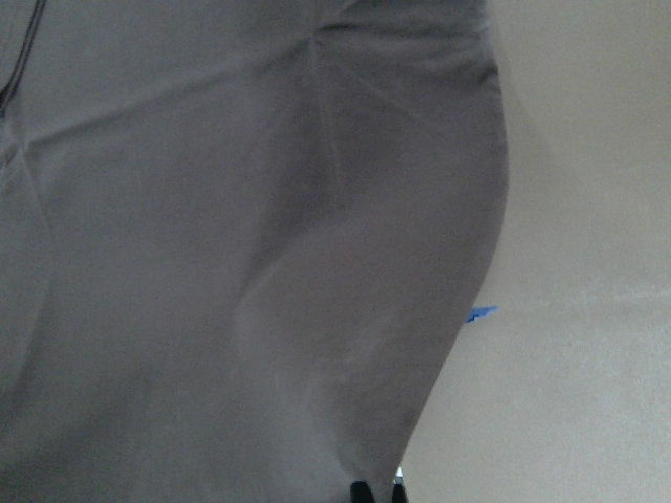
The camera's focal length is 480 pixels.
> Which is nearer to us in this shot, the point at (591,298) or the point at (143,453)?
The point at (591,298).
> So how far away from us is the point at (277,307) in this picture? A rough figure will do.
About 14 inches.
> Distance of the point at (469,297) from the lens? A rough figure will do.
About 13 inches.
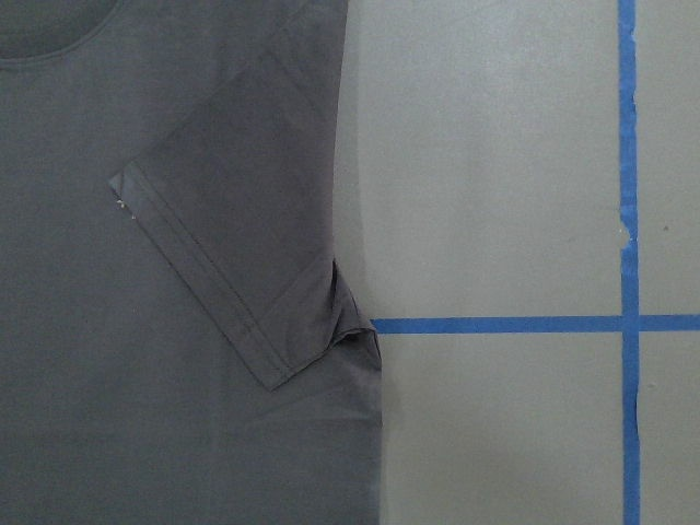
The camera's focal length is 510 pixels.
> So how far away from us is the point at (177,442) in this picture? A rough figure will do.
About 13 inches.
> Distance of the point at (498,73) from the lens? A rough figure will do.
About 12 inches.
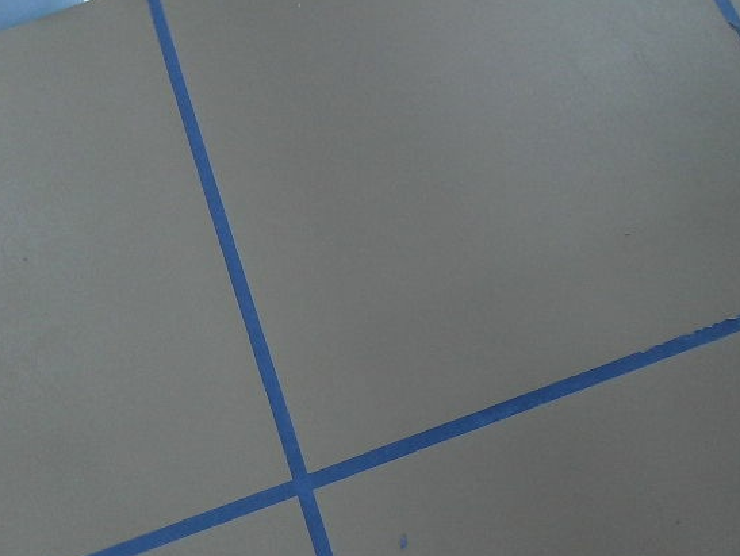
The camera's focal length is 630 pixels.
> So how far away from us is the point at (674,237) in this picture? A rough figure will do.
About 17 inches.
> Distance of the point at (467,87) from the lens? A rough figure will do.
About 18 inches.
